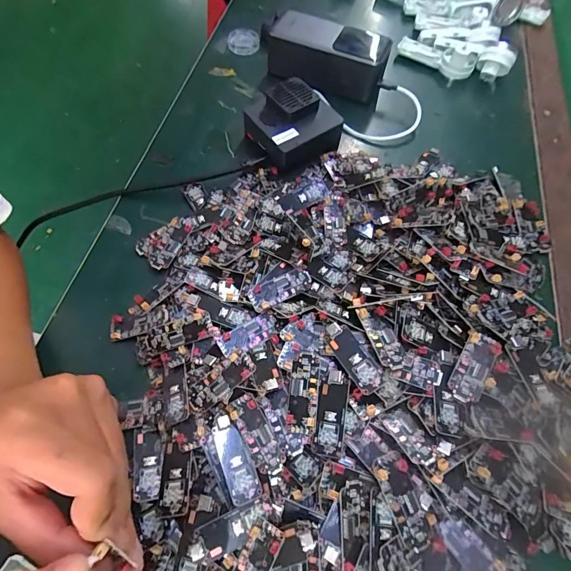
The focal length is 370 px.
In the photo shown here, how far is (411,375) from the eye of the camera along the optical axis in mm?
239

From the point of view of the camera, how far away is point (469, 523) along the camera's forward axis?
9.26 inches

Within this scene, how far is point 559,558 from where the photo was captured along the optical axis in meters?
0.237

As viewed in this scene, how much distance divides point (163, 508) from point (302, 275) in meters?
0.178

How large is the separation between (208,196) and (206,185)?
1.2 cm

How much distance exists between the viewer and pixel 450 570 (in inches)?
8.98

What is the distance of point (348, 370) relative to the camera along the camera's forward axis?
0.244 meters

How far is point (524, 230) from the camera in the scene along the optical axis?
327mm

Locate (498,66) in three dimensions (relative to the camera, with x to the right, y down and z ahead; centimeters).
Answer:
(25.0, -25.8, 43.1)

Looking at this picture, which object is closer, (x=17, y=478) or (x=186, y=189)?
(x=17, y=478)

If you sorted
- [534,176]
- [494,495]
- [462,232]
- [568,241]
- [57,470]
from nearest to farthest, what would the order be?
[57,470]
[494,495]
[462,232]
[568,241]
[534,176]

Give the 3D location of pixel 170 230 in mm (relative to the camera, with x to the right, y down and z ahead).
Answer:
(-101, -49, 319)

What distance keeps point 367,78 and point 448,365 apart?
317mm

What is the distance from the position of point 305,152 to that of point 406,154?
0.434 ft

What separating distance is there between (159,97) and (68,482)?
1.841 meters

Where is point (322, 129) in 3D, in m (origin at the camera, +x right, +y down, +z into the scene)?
(0.036, -0.152, 0.353)

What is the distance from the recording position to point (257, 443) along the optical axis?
0.241 metres

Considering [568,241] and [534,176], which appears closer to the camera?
[568,241]

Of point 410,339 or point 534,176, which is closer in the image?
point 410,339

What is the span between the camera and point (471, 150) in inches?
16.19

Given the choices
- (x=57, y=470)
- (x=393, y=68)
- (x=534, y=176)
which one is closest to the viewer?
(x=57, y=470)

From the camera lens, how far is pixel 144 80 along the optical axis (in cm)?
166.7

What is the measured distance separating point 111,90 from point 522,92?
177.7 centimetres
